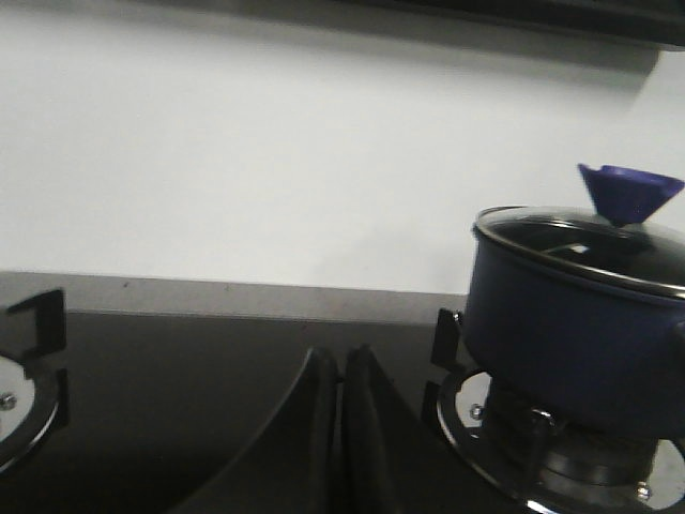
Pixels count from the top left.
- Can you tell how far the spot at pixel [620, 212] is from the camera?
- 31.9 cm
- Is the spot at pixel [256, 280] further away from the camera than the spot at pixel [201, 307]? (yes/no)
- yes
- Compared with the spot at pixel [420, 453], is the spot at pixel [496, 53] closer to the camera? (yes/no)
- no
